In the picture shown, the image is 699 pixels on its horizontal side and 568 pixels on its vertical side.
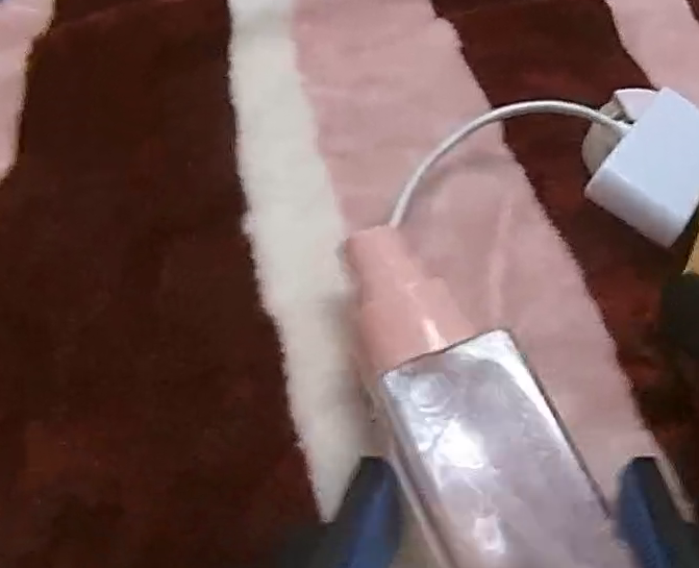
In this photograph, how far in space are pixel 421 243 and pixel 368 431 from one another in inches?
2.06

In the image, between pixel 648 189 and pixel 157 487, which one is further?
pixel 648 189

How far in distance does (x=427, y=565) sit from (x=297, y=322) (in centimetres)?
5.8

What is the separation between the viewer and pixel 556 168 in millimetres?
178

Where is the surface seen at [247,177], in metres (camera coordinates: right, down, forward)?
(-0.028, -0.028, 0.166)

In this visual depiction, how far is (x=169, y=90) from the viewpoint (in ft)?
0.615

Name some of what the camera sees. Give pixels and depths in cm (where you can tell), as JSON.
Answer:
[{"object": "clear pink spray bottle", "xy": [485, 448]}, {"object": "hub", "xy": [663, 167], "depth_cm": 15.3}]

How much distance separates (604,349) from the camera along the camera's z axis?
0.140 m

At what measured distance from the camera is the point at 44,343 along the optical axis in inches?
5.15

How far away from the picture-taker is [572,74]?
8.16 inches

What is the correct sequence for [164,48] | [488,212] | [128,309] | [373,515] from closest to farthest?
[373,515]
[128,309]
[488,212]
[164,48]

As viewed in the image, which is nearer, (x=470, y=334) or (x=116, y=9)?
(x=470, y=334)

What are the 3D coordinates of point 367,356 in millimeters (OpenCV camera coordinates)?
(3, 14, 121)

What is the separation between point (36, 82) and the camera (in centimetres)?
18.9

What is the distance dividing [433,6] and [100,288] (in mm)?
162

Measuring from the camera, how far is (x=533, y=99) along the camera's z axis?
0.642 feet

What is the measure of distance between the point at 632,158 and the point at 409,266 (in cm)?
7.2

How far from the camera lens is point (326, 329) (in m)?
0.139
